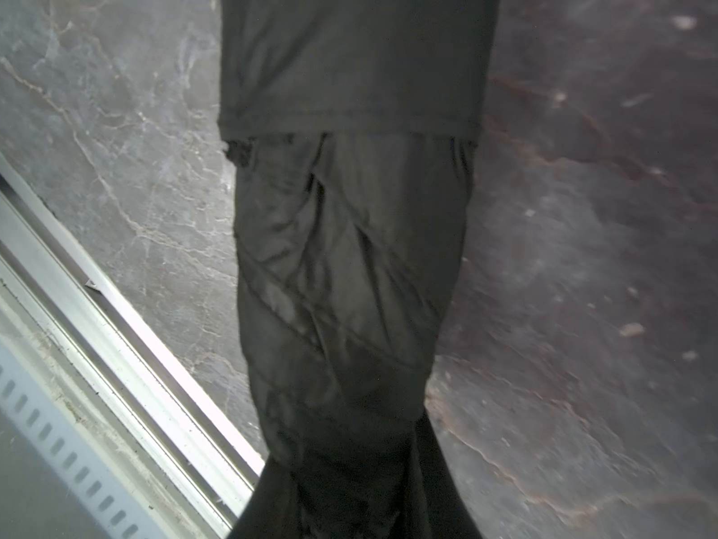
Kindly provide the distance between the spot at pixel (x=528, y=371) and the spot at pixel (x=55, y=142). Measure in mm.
about 229 mm
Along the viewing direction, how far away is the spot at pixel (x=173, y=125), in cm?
about 12.3 cm
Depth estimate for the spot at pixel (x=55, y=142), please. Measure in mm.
about 135 mm
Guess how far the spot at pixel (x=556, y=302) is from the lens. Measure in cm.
about 11.2 cm
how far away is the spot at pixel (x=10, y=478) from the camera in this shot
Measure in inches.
about 7.5 in
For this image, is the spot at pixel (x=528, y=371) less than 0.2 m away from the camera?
yes
